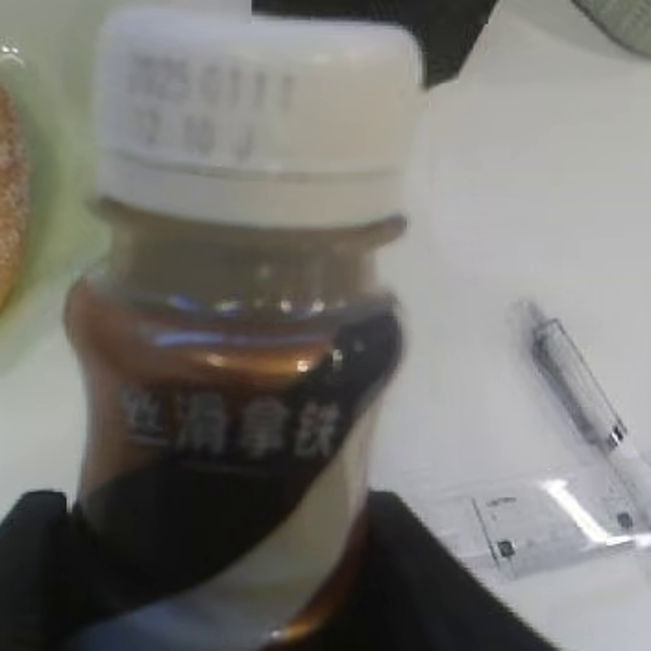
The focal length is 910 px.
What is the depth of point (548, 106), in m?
0.417
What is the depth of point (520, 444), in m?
0.349
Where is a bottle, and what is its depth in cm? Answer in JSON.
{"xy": [235, 331], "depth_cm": 8.1}
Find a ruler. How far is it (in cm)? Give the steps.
Pixel: (555, 520)
Edge pixels: (597, 466), (613, 551)
Size in pixels = sqrt((613 - 597)**2 + (551 - 466)**2) = 86 px
Real size ~ 3.1 cm
Depth = focal length * real size / size in pixels = 910 * 3.1 / 86 = 32.8 cm
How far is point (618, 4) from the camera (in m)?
0.418
